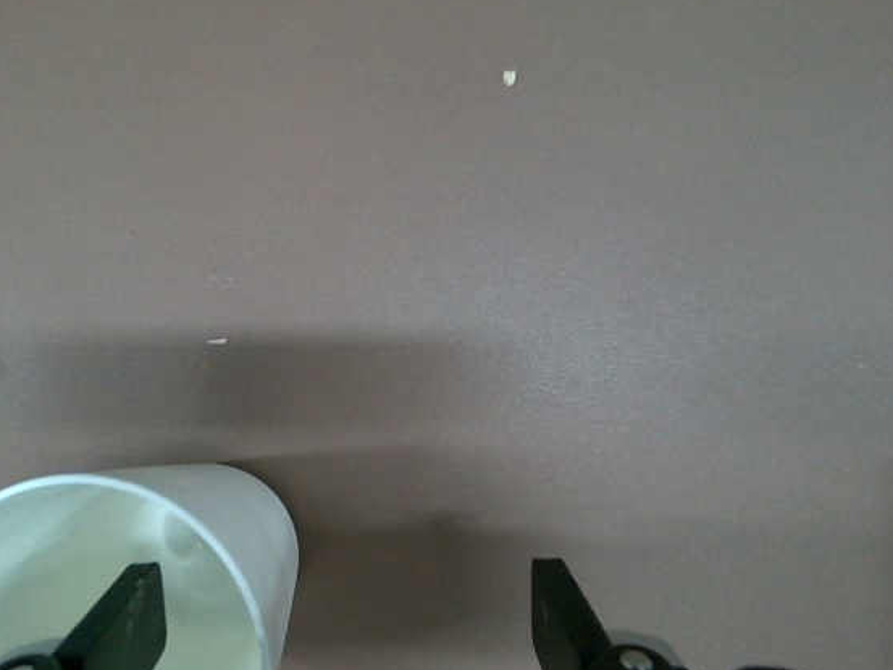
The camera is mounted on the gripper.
**Work out how far left or right the white cup at (2,585) is from the claw. (in inches) Number only. Positive means right.**
-3.1

